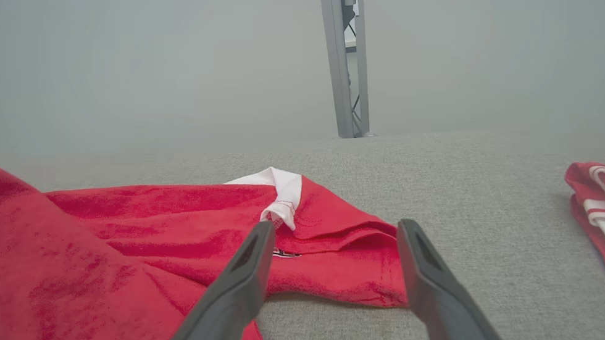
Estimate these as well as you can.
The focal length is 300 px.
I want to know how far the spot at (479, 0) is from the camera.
That's 20.0 inches.
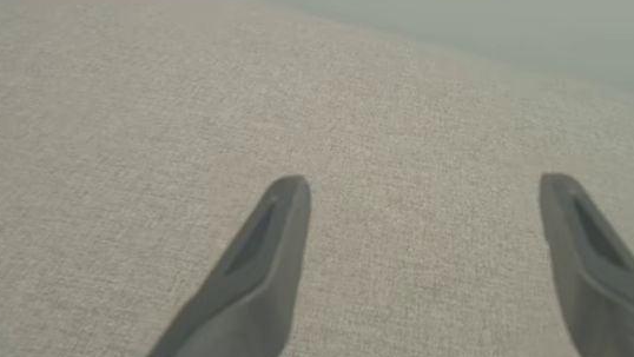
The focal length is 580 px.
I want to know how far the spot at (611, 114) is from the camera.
That's 14.4 inches.
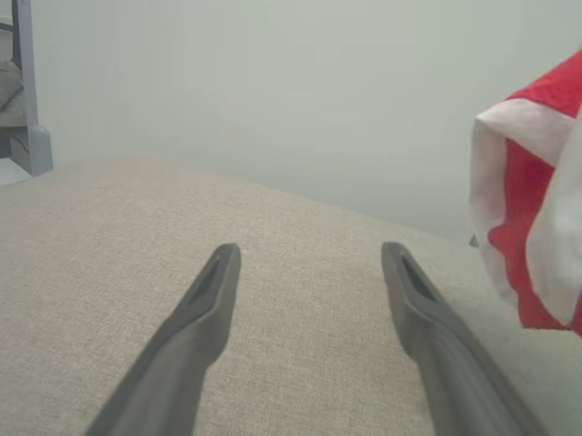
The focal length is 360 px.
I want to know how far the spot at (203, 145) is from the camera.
That's 29.8 inches.
